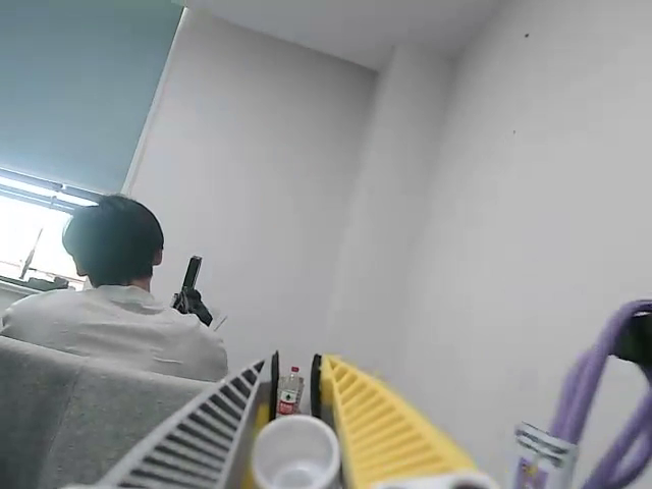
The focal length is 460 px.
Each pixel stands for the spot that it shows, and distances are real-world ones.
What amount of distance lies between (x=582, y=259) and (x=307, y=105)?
1473 millimetres

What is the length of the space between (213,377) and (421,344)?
91.5 centimetres

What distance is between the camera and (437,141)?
77.14 inches

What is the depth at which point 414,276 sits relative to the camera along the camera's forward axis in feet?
6.125

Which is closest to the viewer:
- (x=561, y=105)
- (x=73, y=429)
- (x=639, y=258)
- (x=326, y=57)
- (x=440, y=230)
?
(x=73, y=429)

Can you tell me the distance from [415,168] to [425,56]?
1.711 feet

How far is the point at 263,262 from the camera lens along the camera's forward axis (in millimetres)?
1989

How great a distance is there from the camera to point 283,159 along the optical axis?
2.108 metres

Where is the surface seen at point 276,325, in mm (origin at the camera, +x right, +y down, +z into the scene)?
(-158, 353, 1932)

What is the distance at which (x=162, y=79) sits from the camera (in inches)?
82.73

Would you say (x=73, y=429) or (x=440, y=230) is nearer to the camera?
(x=73, y=429)

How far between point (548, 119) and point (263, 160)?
119.4 cm

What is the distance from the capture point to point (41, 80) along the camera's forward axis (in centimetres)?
202.8

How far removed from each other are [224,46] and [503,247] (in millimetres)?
1578

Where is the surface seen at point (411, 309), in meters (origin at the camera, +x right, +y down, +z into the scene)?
(0.379, 0.267, 1.815)

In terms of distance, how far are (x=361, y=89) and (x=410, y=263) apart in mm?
909

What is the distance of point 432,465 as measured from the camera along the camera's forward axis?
98mm

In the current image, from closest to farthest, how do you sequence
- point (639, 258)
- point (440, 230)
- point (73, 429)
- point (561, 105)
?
point (73, 429)
point (639, 258)
point (561, 105)
point (440, 230)

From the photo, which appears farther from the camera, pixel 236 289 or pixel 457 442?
pixel 236 289

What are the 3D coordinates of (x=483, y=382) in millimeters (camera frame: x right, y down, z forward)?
(455, 381, 1251)

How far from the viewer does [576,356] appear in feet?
3.184

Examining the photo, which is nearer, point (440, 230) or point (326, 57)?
point (440, 230)

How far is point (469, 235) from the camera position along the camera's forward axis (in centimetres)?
154.2
